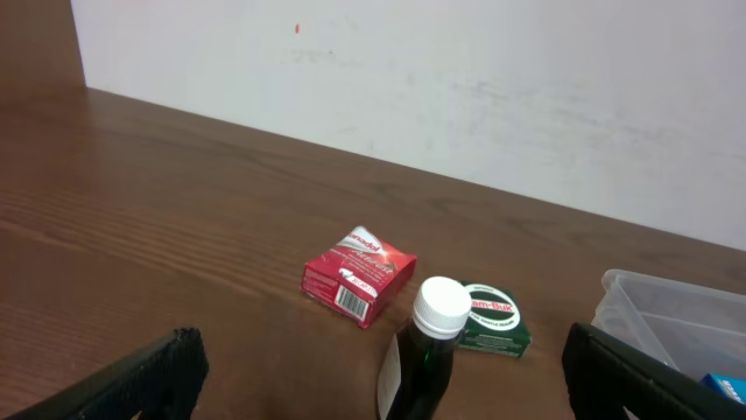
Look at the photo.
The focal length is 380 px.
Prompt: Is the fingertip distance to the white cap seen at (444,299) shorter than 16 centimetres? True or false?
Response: True.

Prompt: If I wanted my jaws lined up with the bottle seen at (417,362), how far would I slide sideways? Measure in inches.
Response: 1.0 inches to the right.

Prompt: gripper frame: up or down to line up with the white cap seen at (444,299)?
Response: Down.

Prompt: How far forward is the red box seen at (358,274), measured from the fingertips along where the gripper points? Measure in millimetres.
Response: 192 millimetres.

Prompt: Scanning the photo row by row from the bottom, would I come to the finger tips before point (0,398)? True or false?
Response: False.

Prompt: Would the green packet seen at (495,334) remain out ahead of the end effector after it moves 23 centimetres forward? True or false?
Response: False.

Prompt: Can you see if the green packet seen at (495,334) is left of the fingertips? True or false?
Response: False.

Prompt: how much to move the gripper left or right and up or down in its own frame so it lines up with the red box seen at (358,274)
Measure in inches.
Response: 0.6 inches to the left, 4.6 inches down.

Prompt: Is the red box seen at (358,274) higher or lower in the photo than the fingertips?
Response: Higher.

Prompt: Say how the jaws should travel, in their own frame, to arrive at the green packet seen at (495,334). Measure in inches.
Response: 3.9 inches to the right, 6.2 inches down, 6.6 inches forward.

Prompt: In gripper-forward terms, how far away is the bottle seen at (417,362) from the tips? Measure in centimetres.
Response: 8.4 centimetres.

